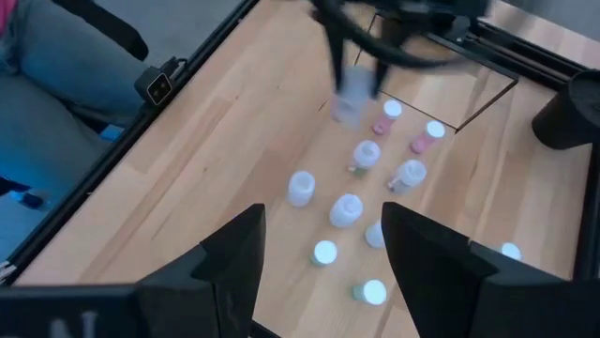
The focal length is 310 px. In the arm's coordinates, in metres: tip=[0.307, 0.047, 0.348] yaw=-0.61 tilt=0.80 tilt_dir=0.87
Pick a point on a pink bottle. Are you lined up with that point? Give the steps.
Pink bottle: pixel (392, 107)
Spot straight below the gripper: (284, 288)
Error right in the image ≈ 0.148 m
Error up in the image ≈ 0.239 m
Image right, in the arm's axes = (cos(yaw), sin(yaw)) = (cos(-0.61), sin(-0.61)) = (0.820, -0.573)
Image up, in the arm's axes = (-sin(yaw), cos(yaw)) = (0.573, 0.820)
Move = error right × image right + error up × image up = 0.148 × (0.820, -0.573) + 0.239 × (0.573, 0.820) = (0.258, 0.111) m
Goal = tip + move = (0.307, 0.047) + (0.258, 0.111) = (0.565, 0.158) m
Length of the move = √(0.258² + 0.111²) = 0.281 m
Lined up (within 0.02 m)? 0.281 ≥ 0.02, so no
